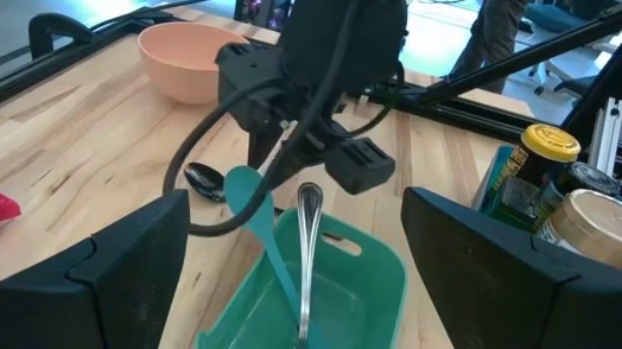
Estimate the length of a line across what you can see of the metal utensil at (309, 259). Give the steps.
Real span ≈ 10.3 cm
Endpoints: (309, 321), (310, 183)
Apparent span = sqrt((310 - 309)^2 + (321 - 183)^2) = 138 px
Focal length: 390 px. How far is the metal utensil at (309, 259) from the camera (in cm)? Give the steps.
Distance = focal length * real span / apparent span = 390 * 10.3 / 138 = 29.1 cm
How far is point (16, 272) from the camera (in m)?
0.288
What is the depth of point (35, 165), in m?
0.379
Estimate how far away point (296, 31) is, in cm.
22.1
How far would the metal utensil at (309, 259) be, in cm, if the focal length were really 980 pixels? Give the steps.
Distance = focal length * real span / apparent span = 980 * 10.3 / 138 = 73.1 cm
